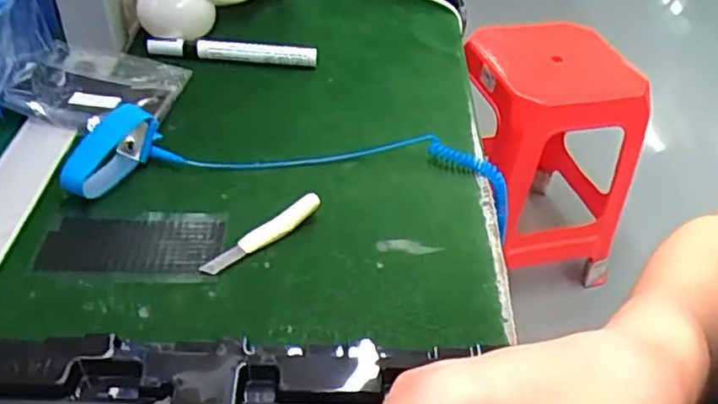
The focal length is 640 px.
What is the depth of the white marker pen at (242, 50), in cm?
54.3
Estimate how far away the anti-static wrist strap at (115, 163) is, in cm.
43.5
